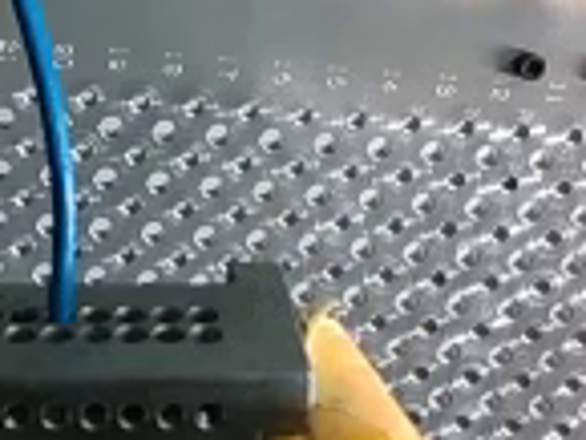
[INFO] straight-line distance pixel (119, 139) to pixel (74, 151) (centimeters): 1.7
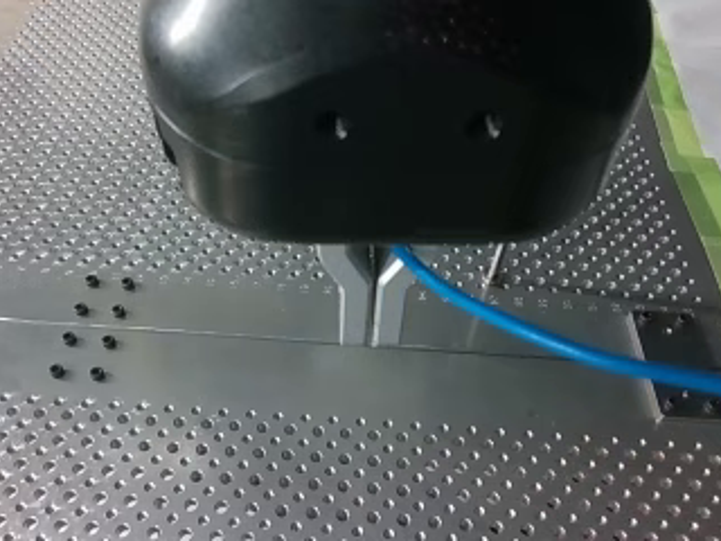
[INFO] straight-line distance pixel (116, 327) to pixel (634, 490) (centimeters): 39.8
